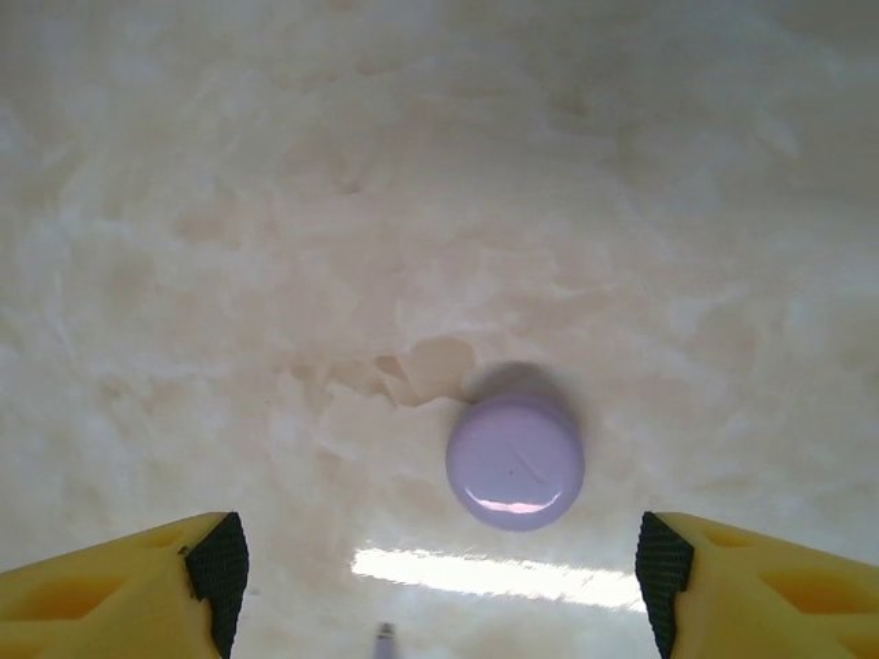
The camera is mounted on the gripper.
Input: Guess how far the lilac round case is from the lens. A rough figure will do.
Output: around 0.19 meters
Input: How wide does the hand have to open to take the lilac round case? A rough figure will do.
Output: around 0.05 meters
